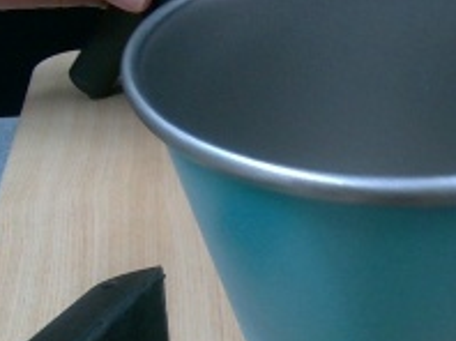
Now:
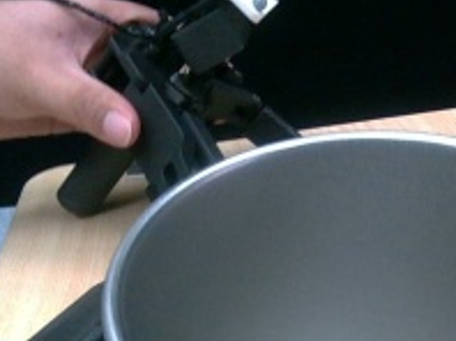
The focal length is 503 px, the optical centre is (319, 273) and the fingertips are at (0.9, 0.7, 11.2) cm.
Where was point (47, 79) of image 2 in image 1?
out of view
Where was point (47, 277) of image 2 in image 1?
[66, 151]
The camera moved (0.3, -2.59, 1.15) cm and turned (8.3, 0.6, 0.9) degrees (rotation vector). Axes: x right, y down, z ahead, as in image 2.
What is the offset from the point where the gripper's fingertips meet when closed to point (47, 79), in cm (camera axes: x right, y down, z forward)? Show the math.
Match in image 1: out of view, so can't triangulate
Depth ~ 22.1 cm
Right of the camera ~ -12.1 cm
Down from the camera ~ -8.6 cm
Offset = (right, down, depth) - fingertips = (-12.1, -8.6, 22.1) - (0.9, 0.7, 11.2) = (-13.0, -9.3, 10.9) cm
Is that point where the fingertips would close? no
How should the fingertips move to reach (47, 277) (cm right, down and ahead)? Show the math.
Match in image 1: (66, 151)
Lens distortion: small
Corrected for the turn = (66, 151) rotated by (-8.3, -0.6, -0.9) degrees = (64, 230)
Disparity in y = 230 - 277 = -47 px
Pixels from centre = 230 - 273 = -43 px
Depth = (focal length * move down - pixels from centre * move ahead) / disparity = (503 * (-2.59) - (-43) * 1.15) / (-47) = (-1302.77 - (-49.45)) / (-47) = -1253.32 / (-47) = 26.7 cm
Right of the camera = (x - centre x) * depth / focal length = (47 - 319) * 26.7 / 503 = -14.4 cm
Down from the camera = (y - centre y) * depth / focal length = (277 - 273) * 26.7 / 503 = 0.2 cm
Offset = (right, down, depth) - fingertips = (-14.4, 0.2, 26.7) - (0.9, 0.7, 11.2) = (-15.3, -0.5, 15.5) cm
Is that point where the fingertips would close? no
